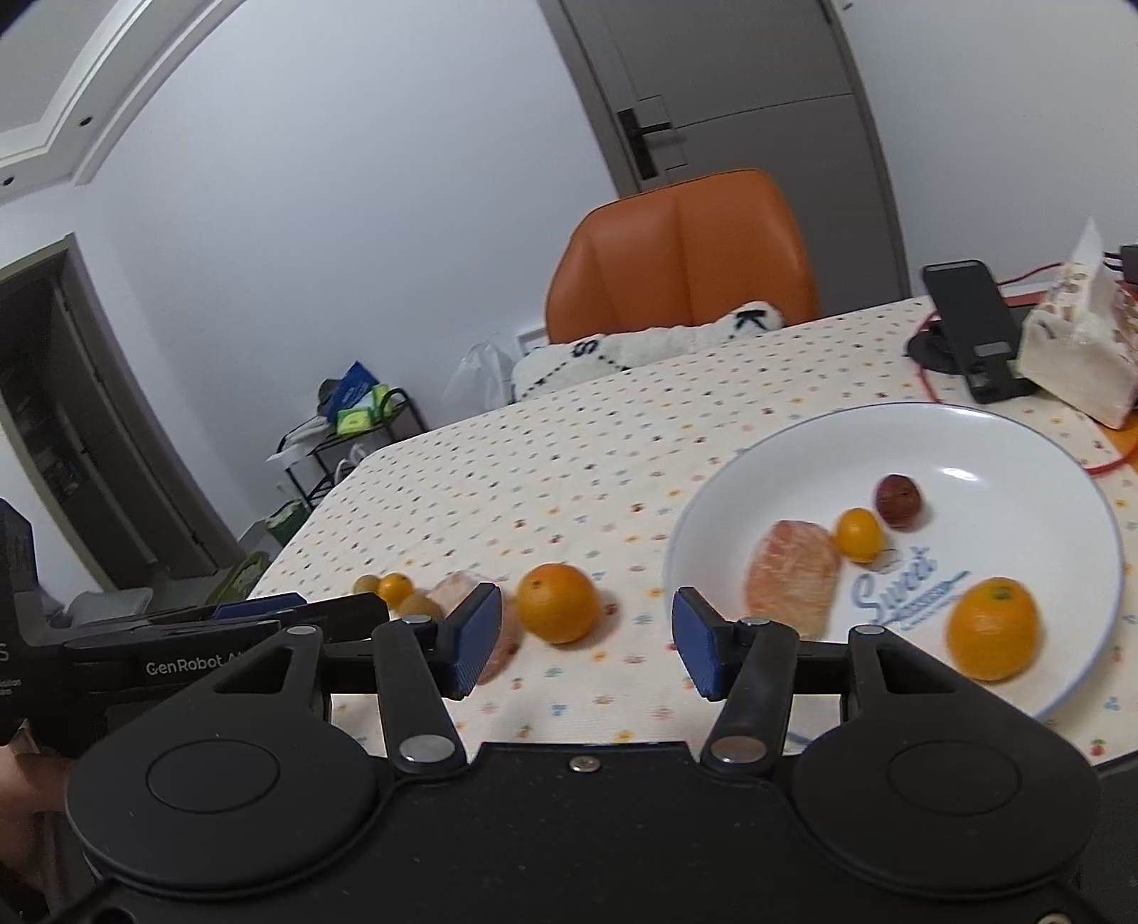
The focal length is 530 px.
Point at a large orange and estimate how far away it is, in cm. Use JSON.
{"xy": [557, 601], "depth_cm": 24.9}
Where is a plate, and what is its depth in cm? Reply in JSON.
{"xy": [996, 441], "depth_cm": 20.9}
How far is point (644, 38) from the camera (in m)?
1.205
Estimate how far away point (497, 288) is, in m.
1.731
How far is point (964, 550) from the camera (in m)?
0.200
